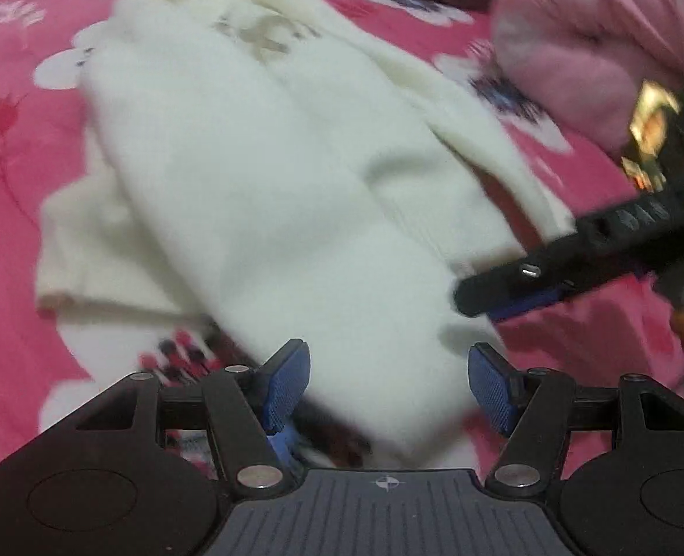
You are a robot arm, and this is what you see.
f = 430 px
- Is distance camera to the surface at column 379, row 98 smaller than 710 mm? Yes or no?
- yes
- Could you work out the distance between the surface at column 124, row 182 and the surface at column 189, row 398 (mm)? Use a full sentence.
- The distance of the surface at column 124, row 182 from the surface at column 189, row 398 is about 188 mm.
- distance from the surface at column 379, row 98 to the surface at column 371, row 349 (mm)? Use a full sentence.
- The distance from the surface at column 379, row 98 to the surface at column 371, row 349 is 237 mm.
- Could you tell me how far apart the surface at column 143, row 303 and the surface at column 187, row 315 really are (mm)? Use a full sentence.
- The segment joining the surface at column 143, row 303 and the surface at column 187, row 315 has a length of 27 mm.
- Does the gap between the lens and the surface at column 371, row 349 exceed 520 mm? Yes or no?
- no
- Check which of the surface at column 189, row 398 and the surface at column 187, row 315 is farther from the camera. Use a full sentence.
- Of the two, the surface at column 189, row 398 and the surface at column 187, row 315, the farther is the surface at column 187, row 315.
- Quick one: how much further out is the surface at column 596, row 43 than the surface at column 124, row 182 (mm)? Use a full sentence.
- The front-to-back separation from the surface at column 124, row 182 back to the surface at column 596, row 43 is 223 mm.
